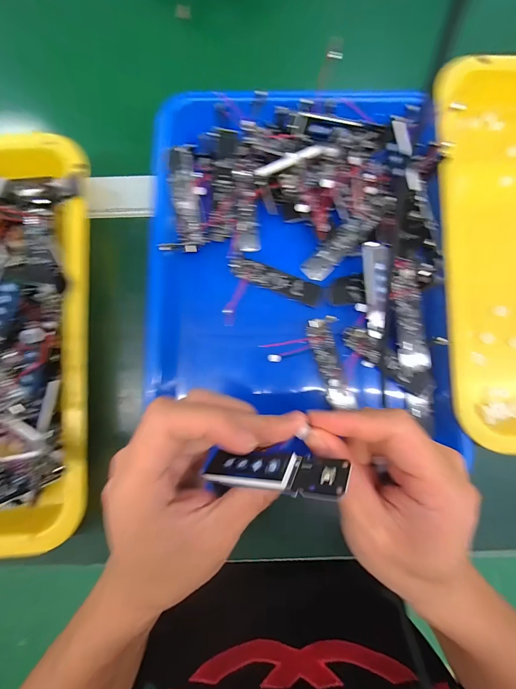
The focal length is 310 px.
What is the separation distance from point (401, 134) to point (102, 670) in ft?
1.30

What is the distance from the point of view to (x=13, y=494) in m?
0.23

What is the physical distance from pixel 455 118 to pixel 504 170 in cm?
7.0

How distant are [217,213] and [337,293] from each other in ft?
0.40

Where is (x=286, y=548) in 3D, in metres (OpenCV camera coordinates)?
(0.025, 0.181, 0.273)

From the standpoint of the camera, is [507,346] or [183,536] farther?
[507,346]

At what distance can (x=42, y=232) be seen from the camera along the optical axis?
0.837ft

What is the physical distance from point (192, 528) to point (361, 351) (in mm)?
181

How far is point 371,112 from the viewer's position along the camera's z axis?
253 millimetres

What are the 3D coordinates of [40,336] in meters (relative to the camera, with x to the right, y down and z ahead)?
(-0.146, -0.006, 0.207)

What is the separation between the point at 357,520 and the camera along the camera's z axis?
15.2cm

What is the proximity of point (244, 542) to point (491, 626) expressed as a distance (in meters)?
0.18

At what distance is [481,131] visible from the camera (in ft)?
0.95

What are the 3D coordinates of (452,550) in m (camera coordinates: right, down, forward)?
(0.086, 0.091, 0.137)

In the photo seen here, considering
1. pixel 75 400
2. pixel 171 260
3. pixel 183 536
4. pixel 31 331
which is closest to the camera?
pixel 183 536

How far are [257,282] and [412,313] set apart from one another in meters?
0.13

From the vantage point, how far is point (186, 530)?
140 mm

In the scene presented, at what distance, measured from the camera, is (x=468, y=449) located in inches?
9.03

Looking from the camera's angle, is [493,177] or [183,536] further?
[493,177]

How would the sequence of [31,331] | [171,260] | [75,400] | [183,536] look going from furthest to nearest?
1. [171,260]
2. [75,400]
3. [31,331]
4. [183,536]

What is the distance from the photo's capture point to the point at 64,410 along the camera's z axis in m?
0.23

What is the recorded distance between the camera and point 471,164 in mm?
285
